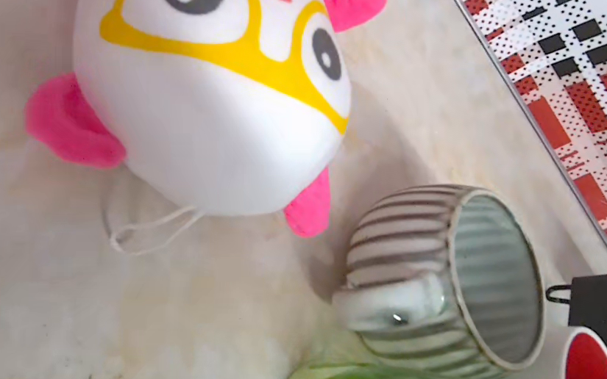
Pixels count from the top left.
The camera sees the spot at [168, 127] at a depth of 0.164 metres.
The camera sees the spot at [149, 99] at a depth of 0.162 metres.
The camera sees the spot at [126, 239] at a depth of 0.207 metres.
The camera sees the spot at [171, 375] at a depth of 0.211 metres.
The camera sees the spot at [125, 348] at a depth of 0.199 metres.
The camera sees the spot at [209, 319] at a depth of 0.229 metres.
